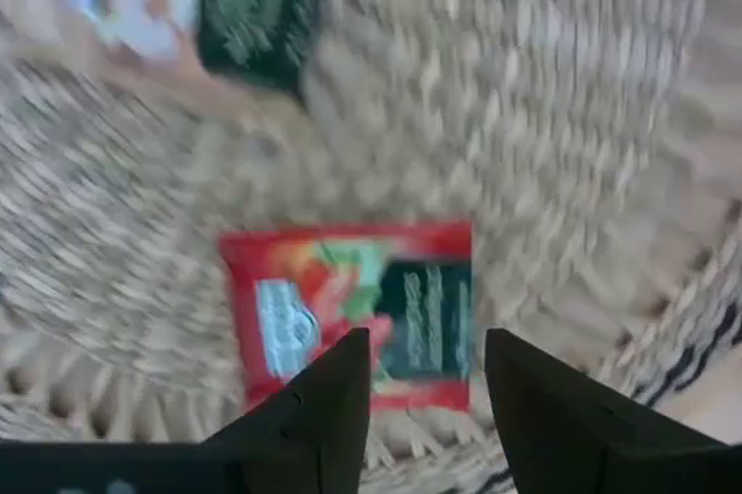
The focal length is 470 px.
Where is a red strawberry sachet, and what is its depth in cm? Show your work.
Location: (322, 280)
Endpoints: (235, 318), (470, 315)
Apparent size = sqrt((470 - 235)^2 + (318 - 315)^2) = 235 px
Actual size: about 7.5 cm
Depth = focal length * actual size / apparent size = 470 * 7.5 / 235 = 15.0 cm
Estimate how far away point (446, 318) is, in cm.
14.9
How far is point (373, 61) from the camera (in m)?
0.13
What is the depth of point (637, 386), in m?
0.16
